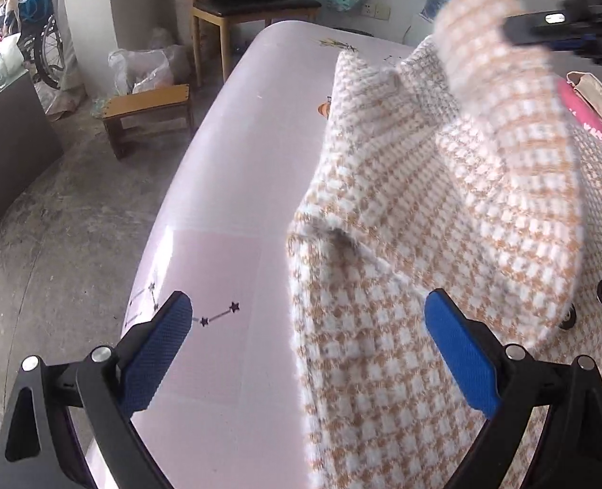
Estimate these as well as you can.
1. Let me check the distance from the spot at pixel (77, 74) to the spot at pixel (335, 43).
a: 54 in
b: 23 in
c: 35 in
a
2. Say how far the spot at pixel (472, 427) is from the spot at pixel (272, 65).
a: 3 in
b: 6 in
c: 13 in
d: 1 in
c
3. Work out how far the spot at pixel (472, 427) is from the camera's viewpoint.
a: 4 in
b: 7 in
a
4. Find the depth of the spot at pixel (153, 420).
a: 13 in
b: 7 in
c: 4 in
d: 25 in
c
5. Estimate the camera's range to the spot at pixel (118, 178).
a: 31 in
b: 19 in
c: 51 in
d: 85 in
a
6. Need to know how much deeper the spot at pixel (77, 74) is than the spot at pixel (84, 293).
a: 3 in
b: 13 in
c: 2 in
d: 6 in
b
7. Distance from camera to the spot at pixel (335, 43): does it exceed 30 in?
a: Yes
b: No
b
